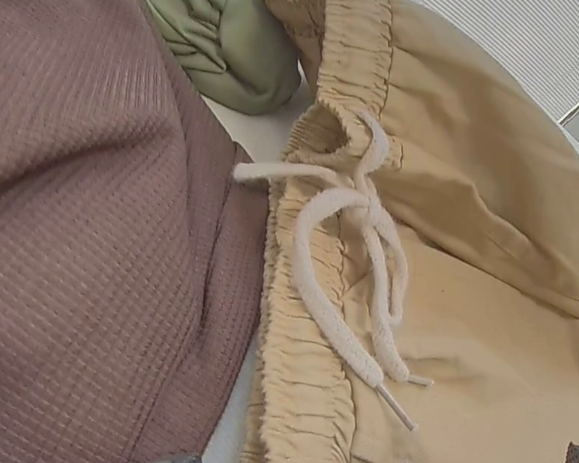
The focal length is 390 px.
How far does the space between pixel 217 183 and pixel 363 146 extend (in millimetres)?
56

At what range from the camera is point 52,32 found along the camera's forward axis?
4.56 inches

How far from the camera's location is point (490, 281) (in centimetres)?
20.5

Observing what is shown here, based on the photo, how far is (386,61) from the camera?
151 mm

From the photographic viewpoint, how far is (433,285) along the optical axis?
17.7 cm

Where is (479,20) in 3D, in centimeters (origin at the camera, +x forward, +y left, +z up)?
(105.0, -56.6, 68.3)

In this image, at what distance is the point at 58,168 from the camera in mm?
96

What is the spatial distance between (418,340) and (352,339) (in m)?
0.042

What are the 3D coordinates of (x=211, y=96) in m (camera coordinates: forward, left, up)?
(0.197, 0.041, 0.069)

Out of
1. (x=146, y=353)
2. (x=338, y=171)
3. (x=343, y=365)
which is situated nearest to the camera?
(x=146, y=353)

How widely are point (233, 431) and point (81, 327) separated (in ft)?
0.171

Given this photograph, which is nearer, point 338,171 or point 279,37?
point 338,171

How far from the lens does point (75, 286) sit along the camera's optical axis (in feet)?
0.293

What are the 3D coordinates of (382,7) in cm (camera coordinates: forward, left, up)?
(15.1, -3.6, 9.6)

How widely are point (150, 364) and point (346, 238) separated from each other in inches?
3.29

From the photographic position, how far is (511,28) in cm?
104.1

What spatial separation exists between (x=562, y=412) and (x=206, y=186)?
216 mm

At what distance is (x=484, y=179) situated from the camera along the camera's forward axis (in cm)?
16.3

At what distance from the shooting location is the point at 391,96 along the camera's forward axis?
154 mm

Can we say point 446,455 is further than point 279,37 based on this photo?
No

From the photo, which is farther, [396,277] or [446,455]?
[396,277]

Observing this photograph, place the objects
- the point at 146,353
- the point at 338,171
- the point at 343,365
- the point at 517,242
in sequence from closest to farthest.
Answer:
the point at 146,353 < the point at 343,365 < the point at 338,171 < the point at 517,242

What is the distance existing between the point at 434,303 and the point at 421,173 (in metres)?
0.061
